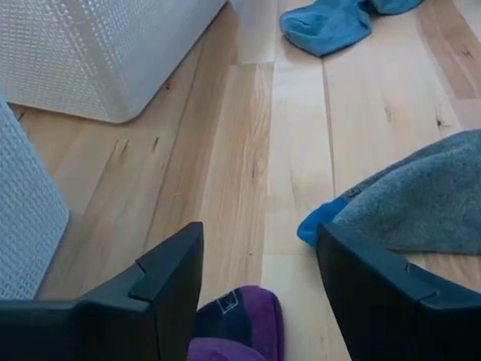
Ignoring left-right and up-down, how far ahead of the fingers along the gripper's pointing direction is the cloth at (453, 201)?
65 mm
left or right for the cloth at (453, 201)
Right
